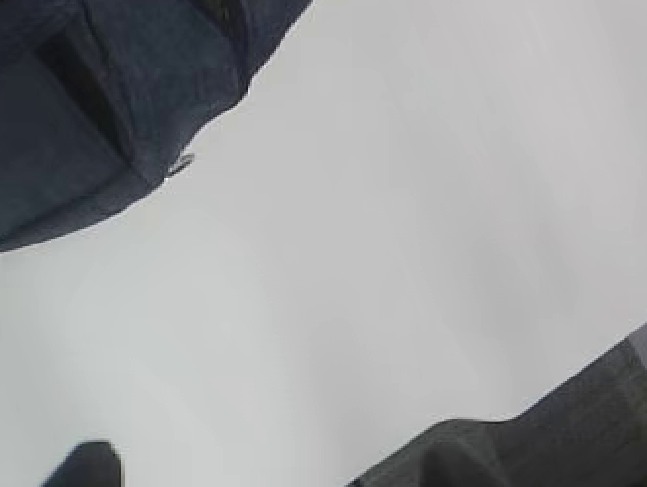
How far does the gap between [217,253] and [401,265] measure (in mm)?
120

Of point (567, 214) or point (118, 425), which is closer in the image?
point (118, 425)

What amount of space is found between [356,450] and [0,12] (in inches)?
12.99

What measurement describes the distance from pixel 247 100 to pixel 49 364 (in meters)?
0.177

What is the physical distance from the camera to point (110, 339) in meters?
0.454

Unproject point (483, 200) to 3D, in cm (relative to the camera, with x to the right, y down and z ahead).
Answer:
(9.9, -2.6, 60.3)

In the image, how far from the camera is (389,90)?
1.882 ft

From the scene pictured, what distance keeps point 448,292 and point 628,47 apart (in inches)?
9.85

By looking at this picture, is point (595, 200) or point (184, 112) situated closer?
point (184, 112)

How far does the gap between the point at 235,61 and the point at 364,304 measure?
237mm

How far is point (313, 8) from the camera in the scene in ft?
1.806

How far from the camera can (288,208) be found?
522mm

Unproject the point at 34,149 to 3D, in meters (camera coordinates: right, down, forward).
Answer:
(-0.106, -0.035, 0.348)

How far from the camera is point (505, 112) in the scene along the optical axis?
624mm

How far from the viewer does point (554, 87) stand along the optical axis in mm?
653

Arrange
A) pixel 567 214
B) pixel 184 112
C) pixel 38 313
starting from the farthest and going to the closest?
pixel 567 214, pixel 38 313, pixel 184 112

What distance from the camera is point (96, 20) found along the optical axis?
0.278 m

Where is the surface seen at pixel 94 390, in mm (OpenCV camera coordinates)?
(-108, 69, 446)

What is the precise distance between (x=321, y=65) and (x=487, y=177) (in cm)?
13.3

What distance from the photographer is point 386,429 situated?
53.8 cm

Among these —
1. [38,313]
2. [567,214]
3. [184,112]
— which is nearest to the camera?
[184,112]

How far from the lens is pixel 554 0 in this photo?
0.664 metres

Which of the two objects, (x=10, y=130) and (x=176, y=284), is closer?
(x=10, y=130)
